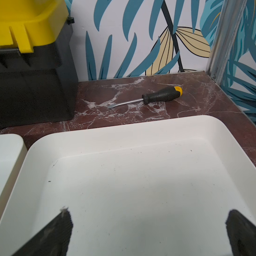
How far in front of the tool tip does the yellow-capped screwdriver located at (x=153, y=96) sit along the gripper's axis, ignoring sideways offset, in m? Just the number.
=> 0.265
